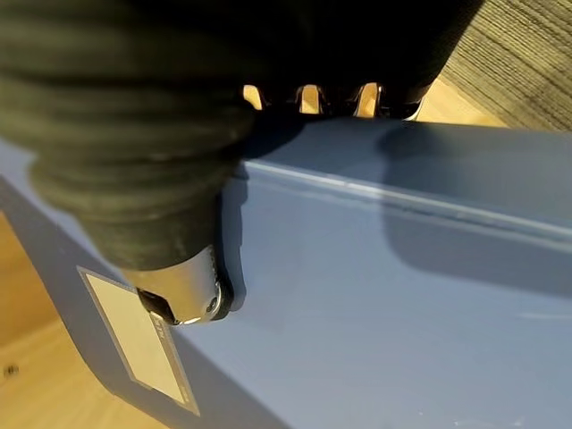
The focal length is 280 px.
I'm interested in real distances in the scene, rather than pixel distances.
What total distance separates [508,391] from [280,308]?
6.3 centimetres

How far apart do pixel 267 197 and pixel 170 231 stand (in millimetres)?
26

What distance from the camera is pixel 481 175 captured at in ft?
0.207

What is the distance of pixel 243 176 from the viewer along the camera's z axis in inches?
2.79

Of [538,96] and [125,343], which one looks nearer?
[125,343]

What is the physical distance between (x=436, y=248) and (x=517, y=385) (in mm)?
44

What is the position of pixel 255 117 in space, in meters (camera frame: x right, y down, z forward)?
(-0.005, -0.033, 0.084)

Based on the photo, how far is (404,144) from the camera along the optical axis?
0.247 feet

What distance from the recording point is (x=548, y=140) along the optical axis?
2.98 inches

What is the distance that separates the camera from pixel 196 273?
7.9 cm

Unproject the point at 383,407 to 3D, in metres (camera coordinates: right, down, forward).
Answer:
(0.037, 0.060, 0.093)

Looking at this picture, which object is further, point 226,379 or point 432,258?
point 226,379

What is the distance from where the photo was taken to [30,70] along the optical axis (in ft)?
0.148

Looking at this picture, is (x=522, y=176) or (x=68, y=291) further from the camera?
(x=68, y=291)

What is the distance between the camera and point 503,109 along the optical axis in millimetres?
604

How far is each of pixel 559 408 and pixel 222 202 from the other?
0.331ft

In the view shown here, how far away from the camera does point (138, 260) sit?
0.072 meters
